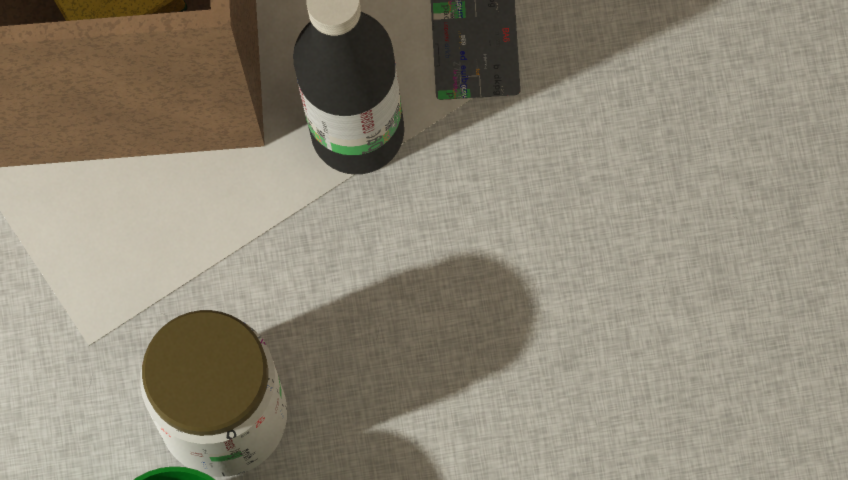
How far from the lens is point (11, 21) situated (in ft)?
6.887

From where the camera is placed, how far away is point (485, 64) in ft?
6.823

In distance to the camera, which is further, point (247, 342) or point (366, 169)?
point (366, 169)

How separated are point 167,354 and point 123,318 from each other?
133mm

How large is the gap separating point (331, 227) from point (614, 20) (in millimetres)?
226

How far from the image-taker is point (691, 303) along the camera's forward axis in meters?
2.031

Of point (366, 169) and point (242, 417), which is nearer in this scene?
point (242, 417)

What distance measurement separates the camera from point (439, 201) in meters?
2.057

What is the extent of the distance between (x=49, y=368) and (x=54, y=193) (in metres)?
0.114

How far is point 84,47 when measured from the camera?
187.8 centimetres

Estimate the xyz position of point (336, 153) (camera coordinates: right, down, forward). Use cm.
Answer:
(-5.4, -5.4, 202.8)

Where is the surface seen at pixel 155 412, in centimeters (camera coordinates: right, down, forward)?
(-15.9, 10.2, 192.3)

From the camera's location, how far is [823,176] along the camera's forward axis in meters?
2.052

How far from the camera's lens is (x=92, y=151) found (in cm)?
205.7

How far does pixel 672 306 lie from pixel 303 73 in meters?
0.286

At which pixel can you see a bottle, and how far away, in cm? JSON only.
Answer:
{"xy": [349, 87], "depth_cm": 191.9}

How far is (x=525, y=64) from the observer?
6.828 ft
